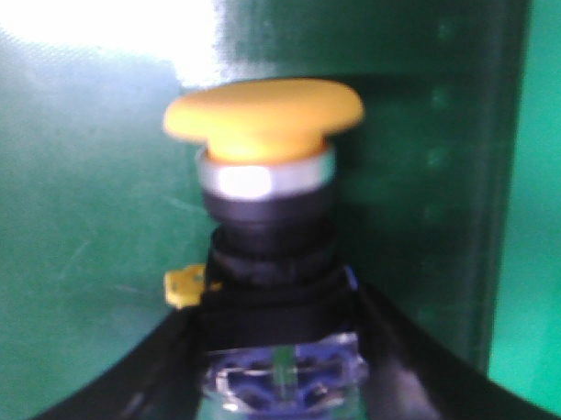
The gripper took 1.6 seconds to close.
Between the spot at x=264, y=174 and point x=421, y=89, what's closest to the camera? Answer: the spot at x=264, y=174
What's the z-distance of point x=216, y=53 from the camera? Answer: 4.3 in
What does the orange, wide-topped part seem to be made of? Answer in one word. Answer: Plastic
Find which of point x=201, y=94 and point x=60, y=208 lies farther from the camera. Answer: point x=60, y=208
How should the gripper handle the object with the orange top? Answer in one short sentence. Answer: Grip it gently around its dark body and avoid twisting the orange top.
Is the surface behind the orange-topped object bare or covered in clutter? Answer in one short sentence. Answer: The dark green surface is mostly bare.
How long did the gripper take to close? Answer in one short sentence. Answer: The gripper took 1.6 seconds to close.
Can you tell how far point x=200, y=393 is from the camera? Answer: 2.8 in
